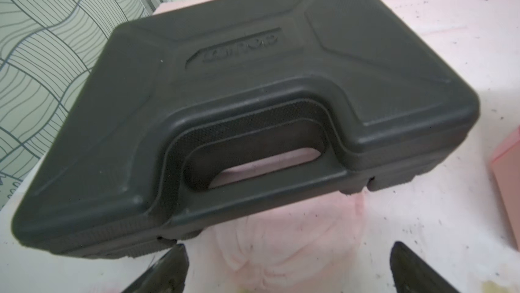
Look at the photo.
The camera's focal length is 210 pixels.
Lining the jaws up with the black case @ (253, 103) requires a translation of 20 millimetres to the left and 52 millimetres up.
In the gripper's forward direction, the gap from the tips to the black case measures 49 millimetres.
